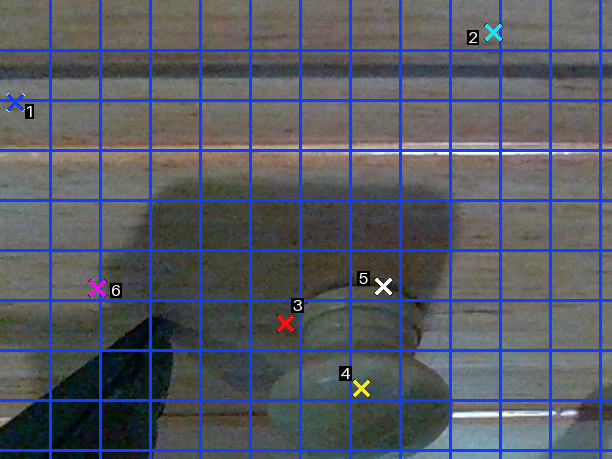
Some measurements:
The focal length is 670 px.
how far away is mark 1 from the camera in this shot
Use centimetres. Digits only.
7.1
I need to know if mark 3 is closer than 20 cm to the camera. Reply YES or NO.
YES
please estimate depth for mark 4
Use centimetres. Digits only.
8.2
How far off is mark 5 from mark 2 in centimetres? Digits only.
4.0
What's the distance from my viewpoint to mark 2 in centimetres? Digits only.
6.3
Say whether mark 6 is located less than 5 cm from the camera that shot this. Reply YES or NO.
NO
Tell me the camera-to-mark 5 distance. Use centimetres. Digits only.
9.2
